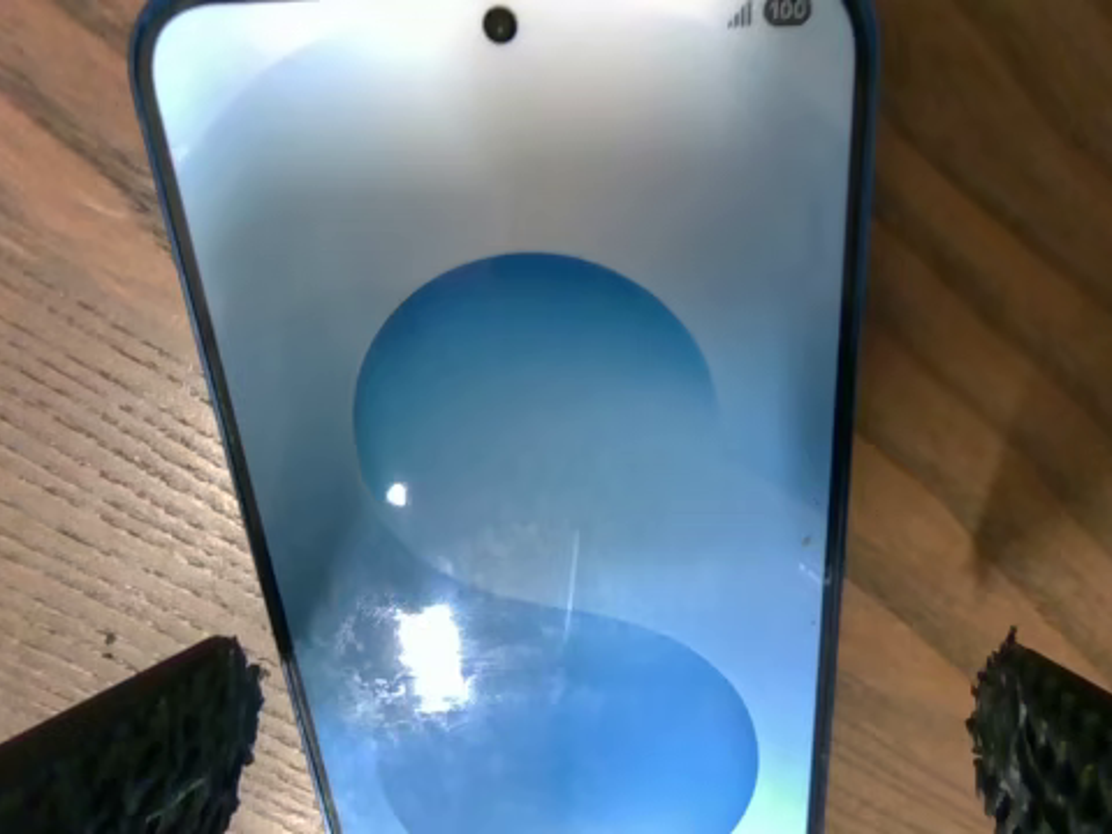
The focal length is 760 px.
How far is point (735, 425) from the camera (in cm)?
8.8
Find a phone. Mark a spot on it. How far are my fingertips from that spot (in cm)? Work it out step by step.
Where the fingertips would meet: at (614, 684), depth ≈ 9.5 cm
Phone: at (515, 205), depth ≈ 7.9 cm
Forward = object depth - fingertip depth = 7.9 - 9.5 = -1.6 cm
Right of the fingertips ≈ -1.0 cm
Down from the fingertips ≈ -5.6 cm
Distance = sqrt(forward^2 + right^2 + down^2) = sqrt((-1.6)^2 + (-1.0)^2 + (-5.6)^2) = 5.9 cm
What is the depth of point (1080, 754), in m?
0.075
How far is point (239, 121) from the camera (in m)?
0.076
